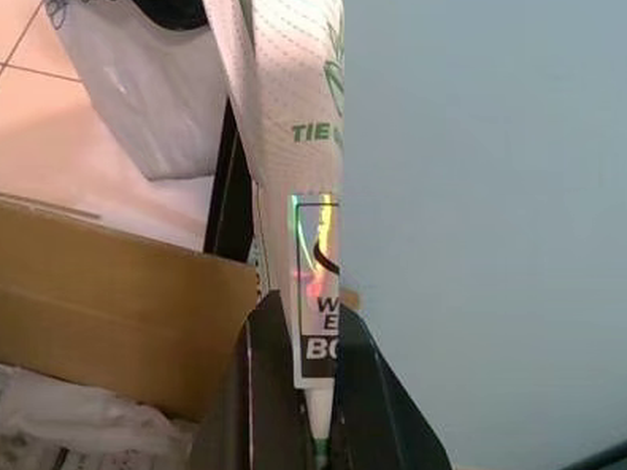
Give the depth of the point at (448,267) relative to the camera. Use millimetres. 443 millimeters
Is the point at (375,59) further back in the scene than the point at (591,319)? No
Kindly provide the distance between the point at (623,157) and the point at (157,119). Use millimetres. 525 millimeters
Is the point at (623,157) set back farther from the camera than the point at (157,119)? No
Straight-line distance, the point at (534,169) to the point at (591,319)? Use millimetres. 173 millimeters
dist the point at (375,59) to the point at (359,429)? Use millimetres. 255 millimeters
Is the point at (534,169) nearer than 200 millimeters to the camera or not? No
